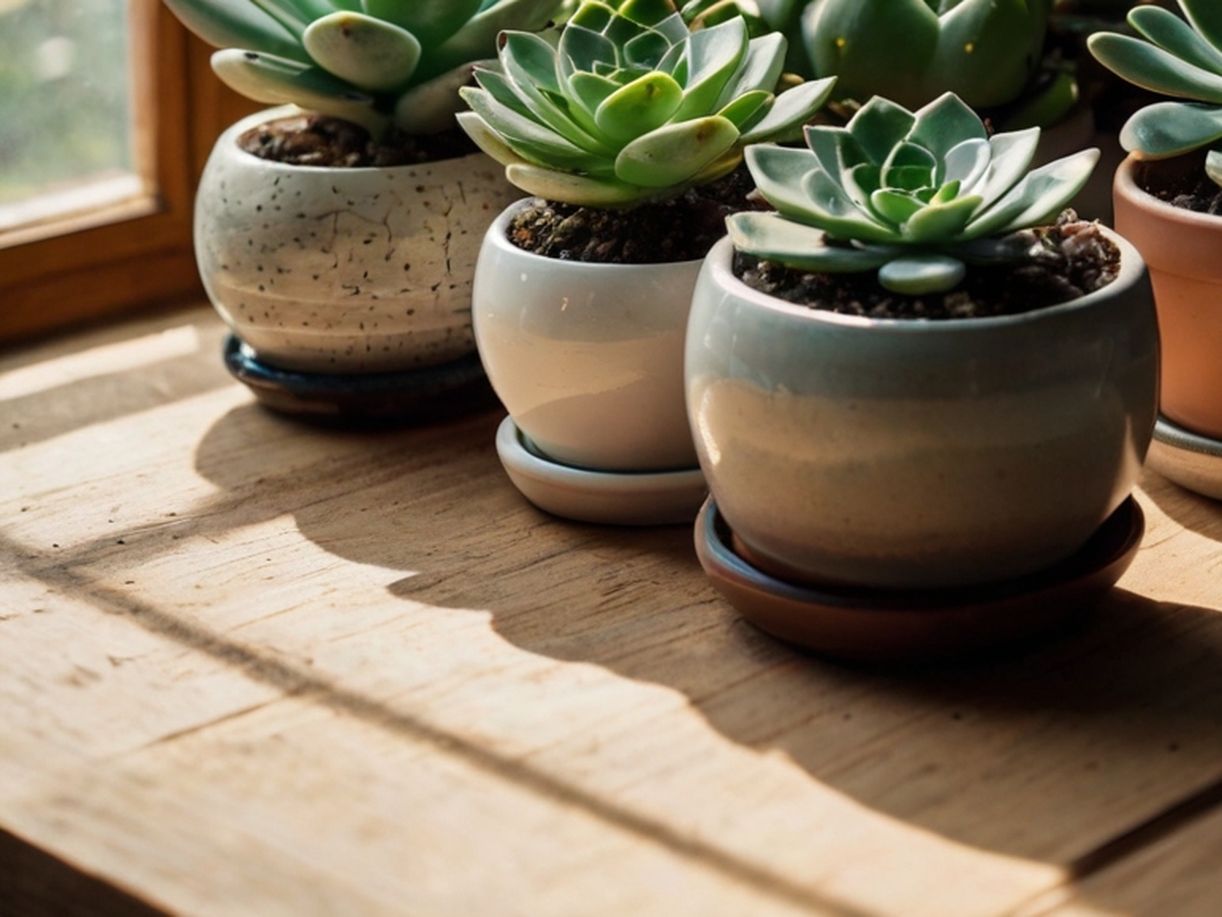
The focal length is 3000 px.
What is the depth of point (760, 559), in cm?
81.6
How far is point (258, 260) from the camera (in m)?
0.93
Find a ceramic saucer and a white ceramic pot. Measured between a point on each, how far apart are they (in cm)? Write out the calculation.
Ceramic saucer: pixel (917, 610), depth ≈ 78.9 cm
White ceramic pot: pixel (918, 431), depth ≈ 77.2 cm
Offset across the image ≈ 4.9 cm
Depth offset = 78.9 − 77.2 = 1.7 cm
Distance = √(offset across the image² + depth offset²) = √(4.9² + 1.7²) = 5.2 cm
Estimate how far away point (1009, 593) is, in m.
0.80
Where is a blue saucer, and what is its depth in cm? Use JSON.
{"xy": [364, 390], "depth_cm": 94.9}
